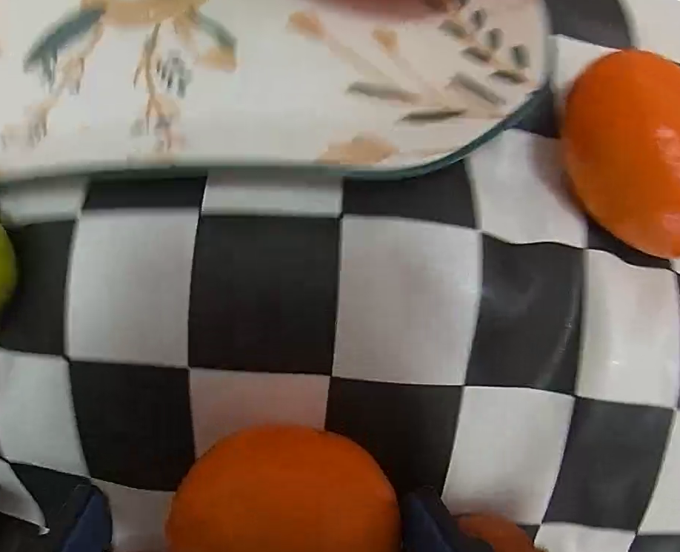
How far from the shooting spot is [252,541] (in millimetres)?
83

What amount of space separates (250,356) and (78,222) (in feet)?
0.213

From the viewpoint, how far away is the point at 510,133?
0.439ft

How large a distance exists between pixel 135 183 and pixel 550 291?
120 millimetres

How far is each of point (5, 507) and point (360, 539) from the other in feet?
0.446

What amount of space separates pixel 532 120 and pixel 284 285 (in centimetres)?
9.7

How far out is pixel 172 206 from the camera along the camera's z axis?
0.119 meters

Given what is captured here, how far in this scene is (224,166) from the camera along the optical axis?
11.9 centimetres

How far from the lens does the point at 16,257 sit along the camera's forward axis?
11.7 cm

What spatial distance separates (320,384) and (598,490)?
90 millimetres

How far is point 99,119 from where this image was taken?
0.133m

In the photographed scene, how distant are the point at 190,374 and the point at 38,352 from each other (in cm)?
5.0

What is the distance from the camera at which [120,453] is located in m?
0.113

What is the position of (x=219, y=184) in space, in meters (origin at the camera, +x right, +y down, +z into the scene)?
(-0.032, -0.026, 0.122)

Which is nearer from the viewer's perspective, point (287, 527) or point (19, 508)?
point (287, 527)

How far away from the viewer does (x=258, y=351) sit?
11.4 centimetres

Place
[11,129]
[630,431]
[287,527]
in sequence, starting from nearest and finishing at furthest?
1. [287,527]
2. [630,431]
3. [11,129]

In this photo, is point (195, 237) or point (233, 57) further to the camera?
point (233, 57)

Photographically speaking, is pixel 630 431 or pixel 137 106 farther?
pixel 137 106

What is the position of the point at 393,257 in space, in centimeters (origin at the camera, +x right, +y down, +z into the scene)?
(1.4, -0.5, 11.8)

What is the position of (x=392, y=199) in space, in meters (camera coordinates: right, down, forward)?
(0.014, -0.021, 0.122)

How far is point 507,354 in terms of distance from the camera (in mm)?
116

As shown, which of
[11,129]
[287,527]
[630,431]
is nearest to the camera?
[287,527]
